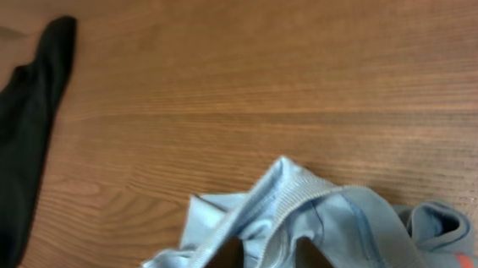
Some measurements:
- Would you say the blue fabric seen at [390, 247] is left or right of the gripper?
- My answer: right.
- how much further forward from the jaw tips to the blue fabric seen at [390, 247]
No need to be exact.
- 2 cm.
